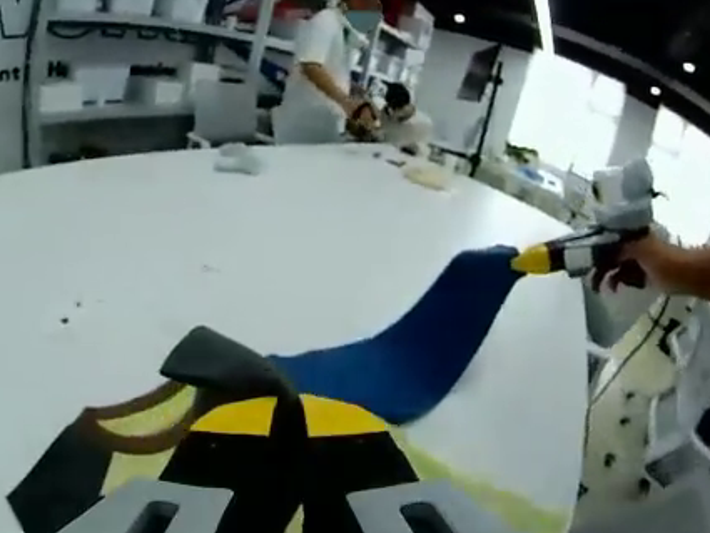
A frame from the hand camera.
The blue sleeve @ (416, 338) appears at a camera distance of 0.44 m.
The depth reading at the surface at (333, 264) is 0.61 m.
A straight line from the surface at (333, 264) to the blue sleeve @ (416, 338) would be 0.23 m long.
